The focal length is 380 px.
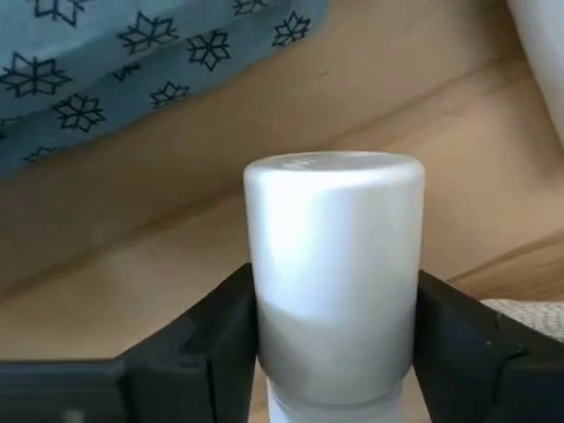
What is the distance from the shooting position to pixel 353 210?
0.074 meters

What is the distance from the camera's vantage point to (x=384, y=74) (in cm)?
10.5

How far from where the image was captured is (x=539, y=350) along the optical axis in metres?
0.059

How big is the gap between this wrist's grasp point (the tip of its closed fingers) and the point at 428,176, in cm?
4.3

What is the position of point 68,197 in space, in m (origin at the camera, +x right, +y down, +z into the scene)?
(-0.064, -0.004, 0.115)

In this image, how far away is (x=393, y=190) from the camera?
0.075 m

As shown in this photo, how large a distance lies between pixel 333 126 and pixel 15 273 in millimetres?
109

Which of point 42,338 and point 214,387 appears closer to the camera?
point 214,387

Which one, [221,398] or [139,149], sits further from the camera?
[139,149]

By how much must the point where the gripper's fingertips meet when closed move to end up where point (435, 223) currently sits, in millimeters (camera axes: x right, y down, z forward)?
(34, -16, 8)

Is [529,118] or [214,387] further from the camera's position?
[529,118]

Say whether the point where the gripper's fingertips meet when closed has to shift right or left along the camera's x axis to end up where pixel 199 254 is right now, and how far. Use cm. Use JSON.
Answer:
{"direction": "left", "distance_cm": 4.0}

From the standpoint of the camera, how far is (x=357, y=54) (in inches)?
4.08

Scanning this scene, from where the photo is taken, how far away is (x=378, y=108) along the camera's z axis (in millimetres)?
108

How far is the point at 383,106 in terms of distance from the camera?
10.7 cm

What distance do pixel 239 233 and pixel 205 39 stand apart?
5.5 centimetres

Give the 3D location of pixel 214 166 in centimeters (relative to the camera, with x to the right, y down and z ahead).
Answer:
(-2.0, -1.3, 11.2)

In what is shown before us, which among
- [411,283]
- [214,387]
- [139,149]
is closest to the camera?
[214,387]

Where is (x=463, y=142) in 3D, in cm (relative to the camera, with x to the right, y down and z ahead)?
(5.4, -2.0, 11.0)

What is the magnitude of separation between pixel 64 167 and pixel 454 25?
0.384 feet

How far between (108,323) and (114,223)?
0.035 metres

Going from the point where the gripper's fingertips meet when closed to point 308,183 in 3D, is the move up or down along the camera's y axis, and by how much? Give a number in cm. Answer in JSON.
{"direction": "up", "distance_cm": 2.5}

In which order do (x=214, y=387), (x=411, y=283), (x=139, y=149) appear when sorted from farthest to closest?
(x=139, y=149) > (x=411, y=283) > (x=214, y=387)

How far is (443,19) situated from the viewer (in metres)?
0.101

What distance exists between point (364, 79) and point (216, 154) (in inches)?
1.85

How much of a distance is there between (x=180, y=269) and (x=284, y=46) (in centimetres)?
7.3

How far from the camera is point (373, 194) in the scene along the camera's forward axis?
0.241 feet
